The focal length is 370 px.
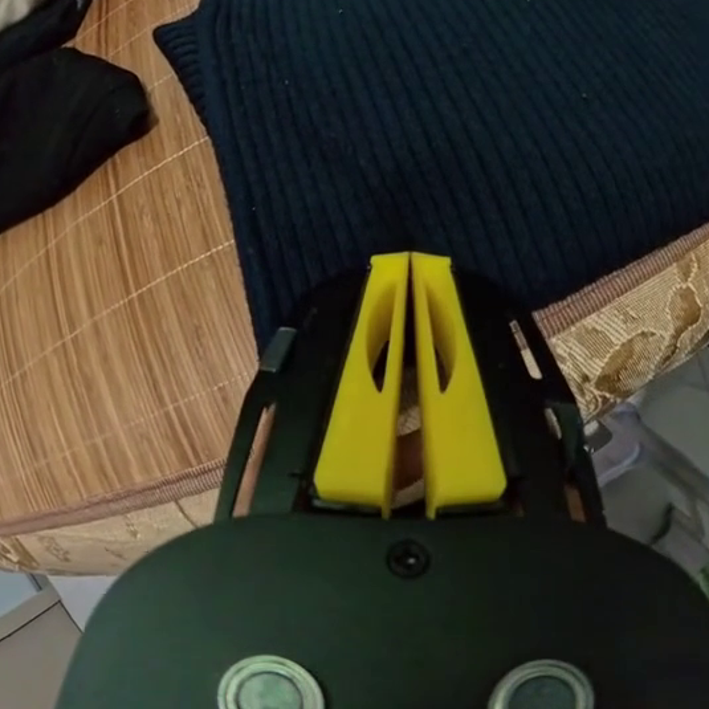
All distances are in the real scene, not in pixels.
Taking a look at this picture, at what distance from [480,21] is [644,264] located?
0.181 metres

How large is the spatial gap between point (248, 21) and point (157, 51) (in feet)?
0.386

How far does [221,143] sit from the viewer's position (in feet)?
0.611

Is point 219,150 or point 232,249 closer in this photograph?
point 219,150

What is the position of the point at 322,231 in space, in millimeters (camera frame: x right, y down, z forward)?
(-17, -62, 184)

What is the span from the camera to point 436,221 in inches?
6.76

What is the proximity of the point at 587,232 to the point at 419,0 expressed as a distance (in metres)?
0.177

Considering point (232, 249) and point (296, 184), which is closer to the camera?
point (296, 184)

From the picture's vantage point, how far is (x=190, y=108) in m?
0.222

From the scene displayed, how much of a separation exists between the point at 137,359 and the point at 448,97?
0.253 meters

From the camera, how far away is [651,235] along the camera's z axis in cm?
15.4

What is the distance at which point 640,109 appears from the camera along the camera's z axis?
0.459ft

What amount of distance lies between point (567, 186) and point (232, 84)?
203mm

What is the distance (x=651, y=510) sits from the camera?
0.792 m

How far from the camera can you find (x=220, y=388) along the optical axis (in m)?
0.227

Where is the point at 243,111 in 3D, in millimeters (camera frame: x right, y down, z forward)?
(-69, -135, 182)

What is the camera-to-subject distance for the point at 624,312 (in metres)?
0.184

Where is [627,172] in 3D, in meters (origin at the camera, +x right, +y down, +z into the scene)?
(0.145, -0.090, 0.147)

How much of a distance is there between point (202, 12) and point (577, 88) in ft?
0.845

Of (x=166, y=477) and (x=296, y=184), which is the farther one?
(x=166, y=477)

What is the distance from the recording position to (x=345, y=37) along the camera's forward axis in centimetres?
16.7
